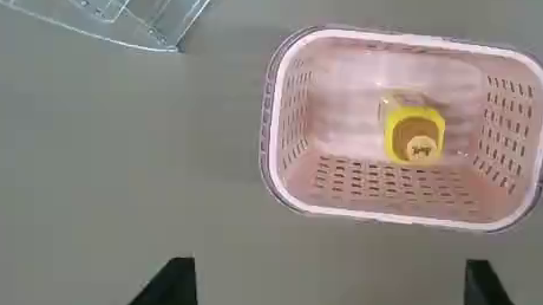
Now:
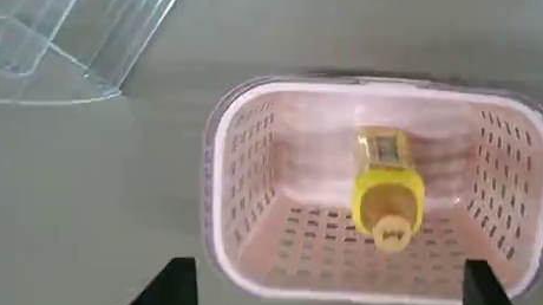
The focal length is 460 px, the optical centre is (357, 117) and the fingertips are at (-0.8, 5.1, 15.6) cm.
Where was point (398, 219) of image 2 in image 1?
[425, 139]
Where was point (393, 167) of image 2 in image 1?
[419, 107]
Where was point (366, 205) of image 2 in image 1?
[397, 133]
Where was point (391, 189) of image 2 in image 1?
[418, 121]
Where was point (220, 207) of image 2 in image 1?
[276, 133]
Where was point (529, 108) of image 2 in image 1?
[532, 60]
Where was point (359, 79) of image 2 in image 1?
[394, 32]
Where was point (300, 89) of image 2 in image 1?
[349, 36]
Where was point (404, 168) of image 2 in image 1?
[427, 108]
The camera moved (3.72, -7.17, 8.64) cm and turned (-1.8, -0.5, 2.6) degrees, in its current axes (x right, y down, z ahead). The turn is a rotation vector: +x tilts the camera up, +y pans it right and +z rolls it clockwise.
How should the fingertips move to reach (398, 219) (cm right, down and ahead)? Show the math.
Match in image 1: (425, 139)
Lens distortion: small
Without the rotation = (425, 139) rotated by (1.8, 0.5, -2.6) degrees = (430, 121)
Shift in y = 121 − 219 = -98 px
Pixels from centre = 121 − 117 = 4 px
Depth = (focal length × move down − pixels from centre × move ahead) / shift = (460 × (-7.17) − 4 × 8.64) / (-98) = (-3298.2 − 34.56) / (-98) = -3332.76 / (-98) = 34.0 cm
Right of the camera = (x − centre x) × depth / focal length = (398 − 357) × 34.0 / 460 = 3.0 cm
Down from the camera = (y − centre y) × depth / focal length = (219 − 117) × 34.0 / 460 = 7.5 cm
From the fingertips = (right, down, depth) − fingertips = (3.0, 7.5, 34.0) − (-0.8, 5.1, 15.6) = (3.8, 2.4, 18.4) cm
Between the fingers? no
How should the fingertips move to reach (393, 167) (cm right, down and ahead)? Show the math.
Match in image 1: (419, 107)
Lens distortion: small
Without the rotation = (419, 107) rotated by (1.8, 0.5, -2.6) degrees = (422, 90)
Shift in y = 90 − 167 = -77 px
Pixels from centre = 90 − 117 = -27 px
Depth = (focal length × move down − pixels from centre × move ahead) / shift = (460 × (-7.17) − (-27) × 8.64) / (-77) = (-3298.2 − (-233.28)) / (-77) = -3064.92 / (-77) = 39.8 cm
Right of the camera = (x − centre x) × depth / focal length = (393 − 357) × 39.8 / 460 = 3.1 cm
Down from the camera = (y − centre y) × depth / focal length = (167 − 117) × 39.8 / 460 = 4.3 cm
From the fingertips = (right, down, depth) − fingertips = (3.1, 4.3, 39.8) − (-0.8, 5.1, 15.6) = (3.9, -0.8, 24.2) cm
Between the fingers? no
